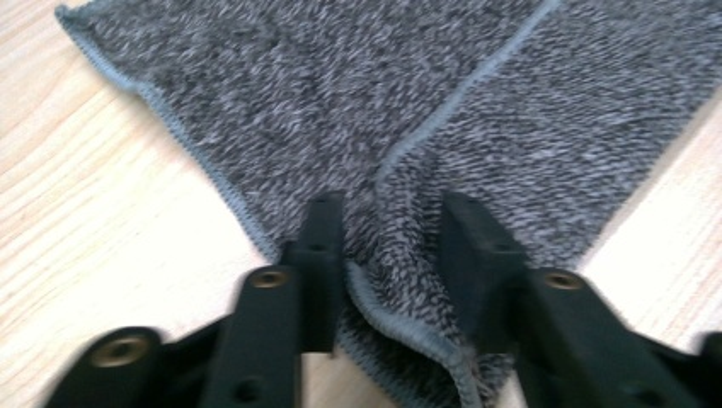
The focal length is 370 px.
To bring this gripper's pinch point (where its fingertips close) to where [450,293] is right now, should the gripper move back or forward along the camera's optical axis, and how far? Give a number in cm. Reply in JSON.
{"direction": "back", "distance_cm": 2.5}

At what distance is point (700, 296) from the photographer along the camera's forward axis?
103mm

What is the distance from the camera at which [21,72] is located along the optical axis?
15.5cm

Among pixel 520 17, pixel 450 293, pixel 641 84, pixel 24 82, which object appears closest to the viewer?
pixel 450 293

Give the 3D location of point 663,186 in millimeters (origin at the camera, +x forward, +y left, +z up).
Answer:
(115, -95, 6)

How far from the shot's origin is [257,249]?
103 millimetres

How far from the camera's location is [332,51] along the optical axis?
0.130 m

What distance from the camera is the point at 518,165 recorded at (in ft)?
0.334

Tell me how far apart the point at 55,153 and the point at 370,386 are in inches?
5.63

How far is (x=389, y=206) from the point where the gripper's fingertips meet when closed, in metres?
0.016

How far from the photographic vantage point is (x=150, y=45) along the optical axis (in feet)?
0.456

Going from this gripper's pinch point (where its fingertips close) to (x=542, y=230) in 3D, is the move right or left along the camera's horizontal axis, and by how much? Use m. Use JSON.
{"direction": "right", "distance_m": 0.037}

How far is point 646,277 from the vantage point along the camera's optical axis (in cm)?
10.6

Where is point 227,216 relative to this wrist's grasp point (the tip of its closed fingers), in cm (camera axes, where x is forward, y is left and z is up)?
(0.3, 5.2, 0.4)

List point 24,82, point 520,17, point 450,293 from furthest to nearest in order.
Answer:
1. point 24,82
2. point 520,17
3. point 450,293

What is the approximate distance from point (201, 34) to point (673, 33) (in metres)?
0.164

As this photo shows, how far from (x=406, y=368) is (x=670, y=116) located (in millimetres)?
102

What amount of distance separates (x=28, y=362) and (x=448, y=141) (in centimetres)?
14.3

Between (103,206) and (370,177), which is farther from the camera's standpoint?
(103,206)

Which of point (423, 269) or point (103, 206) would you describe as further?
point (103, 206)

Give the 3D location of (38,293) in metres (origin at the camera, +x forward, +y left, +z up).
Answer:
(0.120, 0.105, -0.029)

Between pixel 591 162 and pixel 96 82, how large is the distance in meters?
0.182

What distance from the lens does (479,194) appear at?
0.328 feet

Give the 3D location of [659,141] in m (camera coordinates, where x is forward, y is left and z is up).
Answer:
(0.102, -0.083, 0.017)

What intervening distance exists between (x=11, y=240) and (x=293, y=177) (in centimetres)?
10.6

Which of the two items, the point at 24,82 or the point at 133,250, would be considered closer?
the point at 133,250

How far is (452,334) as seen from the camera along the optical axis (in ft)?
0.287
